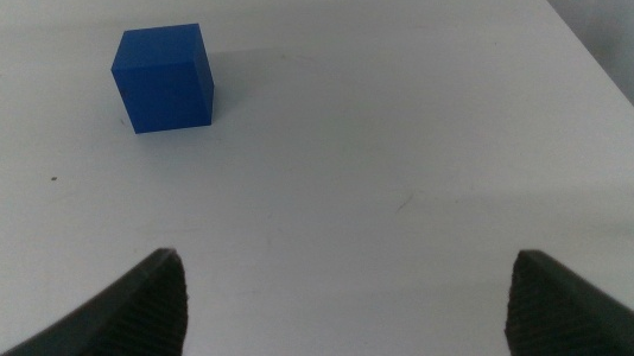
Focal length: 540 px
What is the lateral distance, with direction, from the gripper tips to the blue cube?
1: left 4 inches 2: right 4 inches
1

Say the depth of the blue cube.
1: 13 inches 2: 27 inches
1

